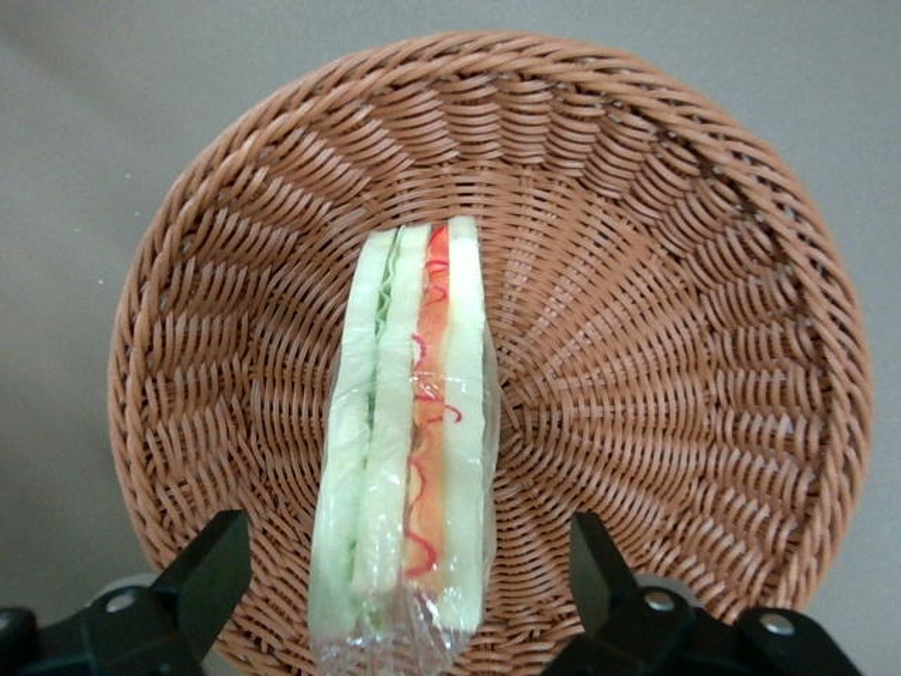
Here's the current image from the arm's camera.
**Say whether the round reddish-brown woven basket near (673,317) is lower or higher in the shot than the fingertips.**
higher

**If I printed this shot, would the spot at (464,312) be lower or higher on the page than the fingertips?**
higher

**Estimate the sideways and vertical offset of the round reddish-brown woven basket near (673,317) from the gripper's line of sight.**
4.3 inches right and 2.0 inches up

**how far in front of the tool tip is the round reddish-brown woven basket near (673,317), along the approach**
approx. 3.3 inches

